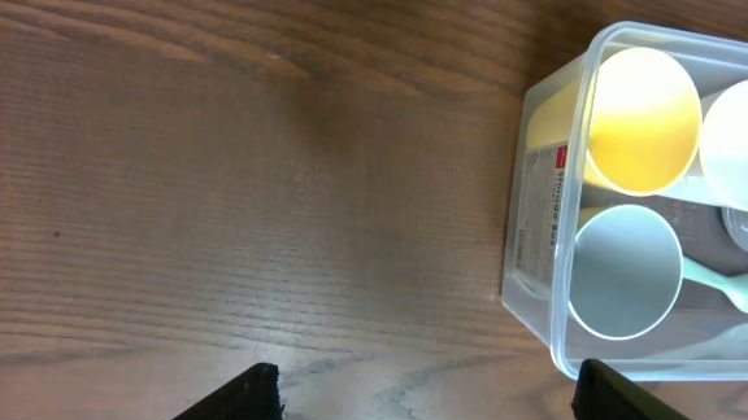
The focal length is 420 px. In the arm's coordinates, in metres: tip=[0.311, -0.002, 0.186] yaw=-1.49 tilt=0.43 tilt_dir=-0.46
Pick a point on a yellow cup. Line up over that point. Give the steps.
Yellow cup: at (644, 130)
Spot straight below the gripper: (353, 263)
Offset right in the image ≈ 0.169 m
Offset up in the image ≈ 0.088 m
Image right, in the arm's axes = (cos(yaw), sin(yaw)) = (cos(-1.49), sin(-1.49)) = (0.081, -0.997)
Image up, in the arm's axes = (-sin(yaw), cos(yaw)) = (0.997, 0.081)
Move = offset right × image right + offset up × image up = 0.169 × (0.081, -0.997) + 0.088 × (0.997, 0.081) = (0.101, -0.161) m
Target = tip + move = (0.311, -0.002) + (0.101, -0.161) = (0.412, -0.163) m
Distance to move = √(0.101² + (-0.161)²) = 0.190 m
Lined up already (within 0.02 m)? 0.190 ≥ 0.02, so no
